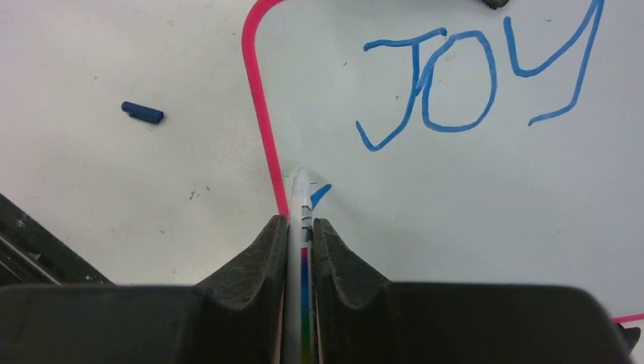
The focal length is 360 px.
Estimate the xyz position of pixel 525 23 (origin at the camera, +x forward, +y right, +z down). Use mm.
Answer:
(179, 99, -77)

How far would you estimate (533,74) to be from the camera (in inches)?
7.56

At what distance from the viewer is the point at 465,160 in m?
0.209

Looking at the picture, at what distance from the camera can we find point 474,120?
19.9 cm

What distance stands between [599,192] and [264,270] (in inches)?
9.40

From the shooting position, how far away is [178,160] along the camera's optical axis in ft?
1.137

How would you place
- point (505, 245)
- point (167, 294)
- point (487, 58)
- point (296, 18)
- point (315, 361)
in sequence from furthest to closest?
point (505, 245)
point (487, 58)
point (296, 18)
point (315, 361)
point (167, 294)

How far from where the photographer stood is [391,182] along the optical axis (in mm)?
207

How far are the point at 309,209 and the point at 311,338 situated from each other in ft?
0.202

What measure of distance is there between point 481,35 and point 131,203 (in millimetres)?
319

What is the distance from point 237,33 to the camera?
1.222 feet

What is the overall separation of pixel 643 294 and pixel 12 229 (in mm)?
552

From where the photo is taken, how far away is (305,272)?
11.6 cm

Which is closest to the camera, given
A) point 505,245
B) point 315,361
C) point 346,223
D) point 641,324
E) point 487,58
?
point 315,361

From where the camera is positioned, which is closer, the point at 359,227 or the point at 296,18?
the point at 296,18

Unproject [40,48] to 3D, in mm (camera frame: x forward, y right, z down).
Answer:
(368, -298, -142)

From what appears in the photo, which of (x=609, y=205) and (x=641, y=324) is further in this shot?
(x=641, y=324)

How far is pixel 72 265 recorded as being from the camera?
33.0 cm

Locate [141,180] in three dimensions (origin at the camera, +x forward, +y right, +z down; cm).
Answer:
(34.3, -17.4, -0.2)

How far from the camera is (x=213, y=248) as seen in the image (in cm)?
33.2

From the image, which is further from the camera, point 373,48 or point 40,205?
point 40,205

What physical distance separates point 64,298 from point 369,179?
18.0 cm
